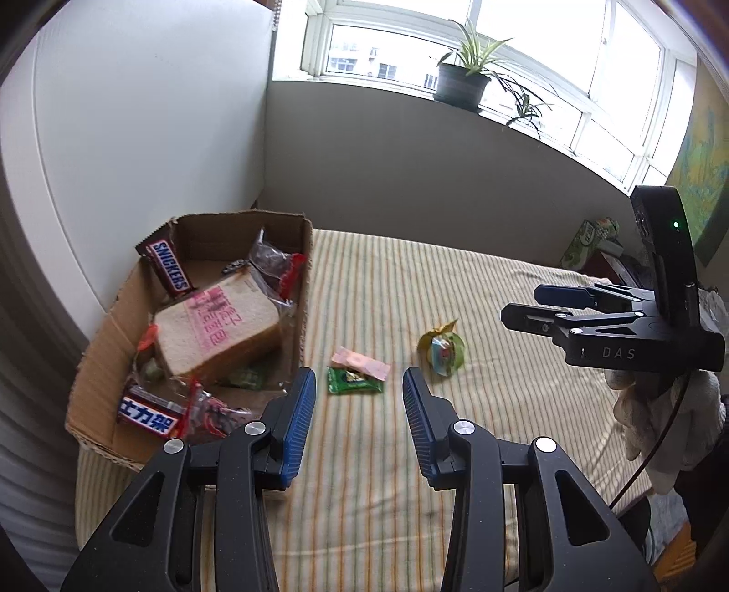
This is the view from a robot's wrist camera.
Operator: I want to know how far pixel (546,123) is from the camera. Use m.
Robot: 1.120
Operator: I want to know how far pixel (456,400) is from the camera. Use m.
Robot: 0.230
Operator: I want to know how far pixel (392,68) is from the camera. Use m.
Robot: 1.001
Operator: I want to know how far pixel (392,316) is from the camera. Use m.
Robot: 0.288
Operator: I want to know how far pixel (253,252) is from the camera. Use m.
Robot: 0.261
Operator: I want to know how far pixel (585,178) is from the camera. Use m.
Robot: 0.644
